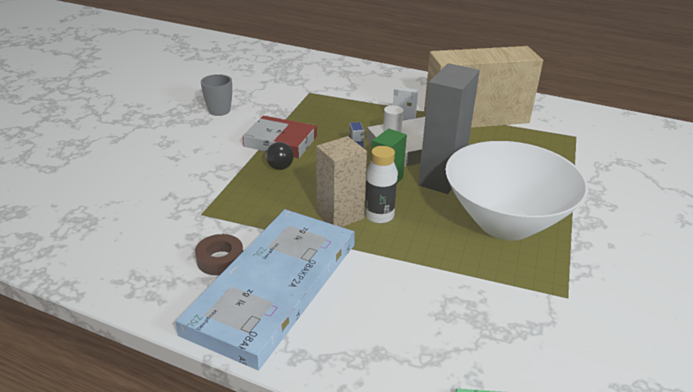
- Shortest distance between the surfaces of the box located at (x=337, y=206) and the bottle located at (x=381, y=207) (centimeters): 0.5
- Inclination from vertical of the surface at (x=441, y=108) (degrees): 0
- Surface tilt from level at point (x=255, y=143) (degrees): 90
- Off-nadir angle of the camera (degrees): 55
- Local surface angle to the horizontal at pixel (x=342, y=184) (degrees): 90
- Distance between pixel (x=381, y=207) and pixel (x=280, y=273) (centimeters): 18.5
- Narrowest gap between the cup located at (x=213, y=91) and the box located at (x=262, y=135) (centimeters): 7.7
